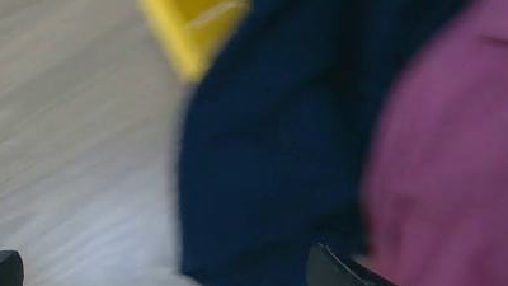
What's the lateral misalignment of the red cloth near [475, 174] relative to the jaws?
That's 0.134m to the right.
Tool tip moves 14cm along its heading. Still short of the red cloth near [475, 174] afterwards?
nope
